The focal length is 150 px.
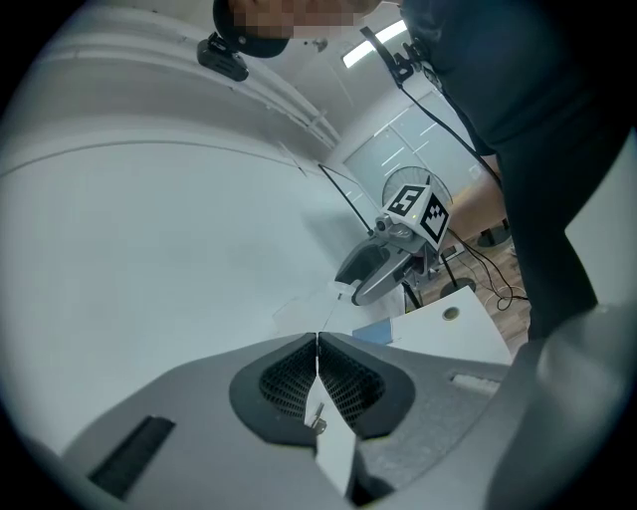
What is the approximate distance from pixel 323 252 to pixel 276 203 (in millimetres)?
450

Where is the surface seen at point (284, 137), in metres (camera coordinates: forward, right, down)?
(2.076, -0.560, -1.929)

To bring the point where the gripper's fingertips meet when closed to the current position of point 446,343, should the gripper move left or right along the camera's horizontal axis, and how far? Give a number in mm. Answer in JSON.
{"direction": "right", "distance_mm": 400}

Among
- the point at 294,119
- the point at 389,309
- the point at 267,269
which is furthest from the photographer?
the point at 294,119

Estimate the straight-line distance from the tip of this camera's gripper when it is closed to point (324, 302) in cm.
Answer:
67.0

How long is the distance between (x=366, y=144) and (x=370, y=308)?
285.5 centimetres

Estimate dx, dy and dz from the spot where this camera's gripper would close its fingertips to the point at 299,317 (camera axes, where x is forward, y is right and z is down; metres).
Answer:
(0.307, -0.064, 0.127)

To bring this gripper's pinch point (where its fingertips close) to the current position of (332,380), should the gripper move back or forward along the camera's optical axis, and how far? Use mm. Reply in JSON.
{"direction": "back", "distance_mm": 23}

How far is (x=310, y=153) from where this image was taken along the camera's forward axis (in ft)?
8.522

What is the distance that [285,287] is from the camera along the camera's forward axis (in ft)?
2.082

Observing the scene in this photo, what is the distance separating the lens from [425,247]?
0.164 meters

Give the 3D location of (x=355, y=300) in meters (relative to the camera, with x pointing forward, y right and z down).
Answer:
(0.187, 0.048, 0.058)

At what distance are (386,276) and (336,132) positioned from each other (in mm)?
3090

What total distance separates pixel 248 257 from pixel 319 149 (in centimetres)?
303.8

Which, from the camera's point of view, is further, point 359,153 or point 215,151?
point 359,153

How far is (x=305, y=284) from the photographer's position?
72.8 cm

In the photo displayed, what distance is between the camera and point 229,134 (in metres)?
1.022

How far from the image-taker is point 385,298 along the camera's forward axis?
1.320m

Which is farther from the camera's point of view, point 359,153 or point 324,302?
point 359,153

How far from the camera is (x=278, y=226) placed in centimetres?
82.2

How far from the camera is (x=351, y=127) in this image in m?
2.354

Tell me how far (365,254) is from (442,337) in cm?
45.3

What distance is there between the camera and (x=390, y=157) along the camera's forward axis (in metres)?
2.300

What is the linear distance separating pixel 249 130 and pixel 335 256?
5.765 feet

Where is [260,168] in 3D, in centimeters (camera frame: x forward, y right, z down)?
(104.2, -45.4, -67.7)

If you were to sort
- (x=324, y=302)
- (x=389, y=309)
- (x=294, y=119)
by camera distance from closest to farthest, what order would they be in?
(x=324, y=302) < (x=389, y=309) < (x=294, y=119)
